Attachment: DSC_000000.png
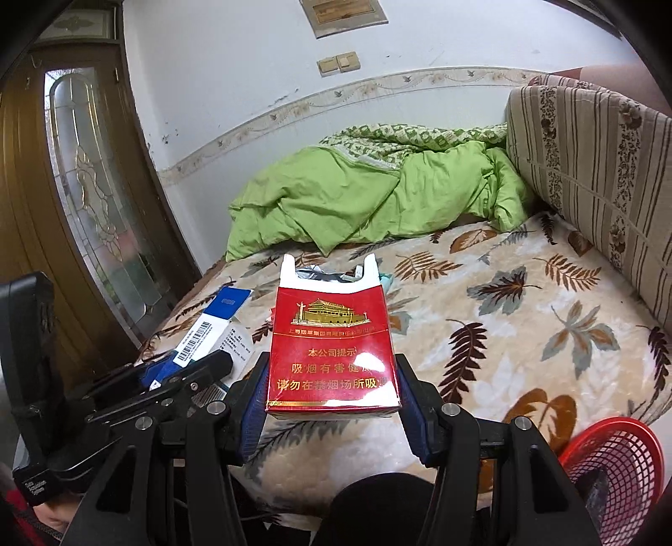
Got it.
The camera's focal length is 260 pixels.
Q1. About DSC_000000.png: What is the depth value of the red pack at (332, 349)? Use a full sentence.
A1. From the lens, the red pack at (332, 349) is about 10.9 centimetres away.

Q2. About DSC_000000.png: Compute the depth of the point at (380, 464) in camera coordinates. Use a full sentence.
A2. Measured from the camera, the point at (380, 464) is 23.6 centimetres away.

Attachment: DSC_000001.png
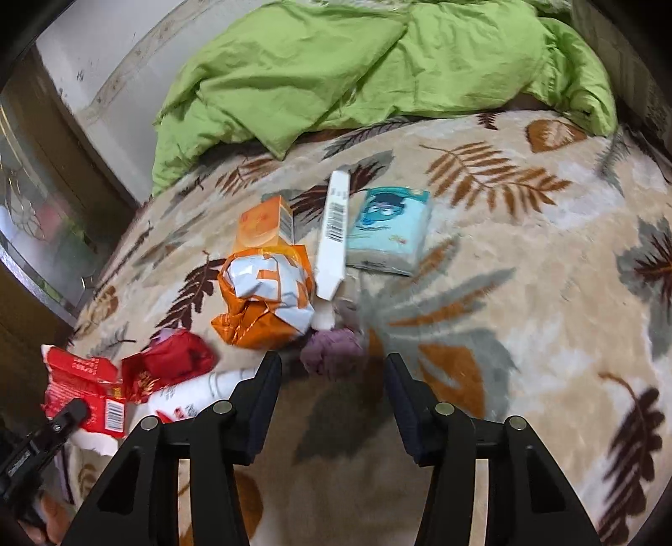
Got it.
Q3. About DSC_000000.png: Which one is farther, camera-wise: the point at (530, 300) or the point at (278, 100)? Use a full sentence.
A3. Between the point at (530, 300) and the point at (278, 100), the one lying at greater depth is the point at (278, 100).

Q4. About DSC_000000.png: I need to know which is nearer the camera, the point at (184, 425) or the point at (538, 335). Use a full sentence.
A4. From the camera's viewpoint, the closer of the point at (184, 425) and the point at (538, 335) is the point at (184, 425).

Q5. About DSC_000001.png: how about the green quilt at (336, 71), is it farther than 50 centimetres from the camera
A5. No.

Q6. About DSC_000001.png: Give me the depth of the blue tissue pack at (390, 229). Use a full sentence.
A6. The photo places the blue tissue pack at (390, 229) at a depth of 16.2 centimetres.

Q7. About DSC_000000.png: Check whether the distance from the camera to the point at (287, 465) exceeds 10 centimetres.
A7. Yes.

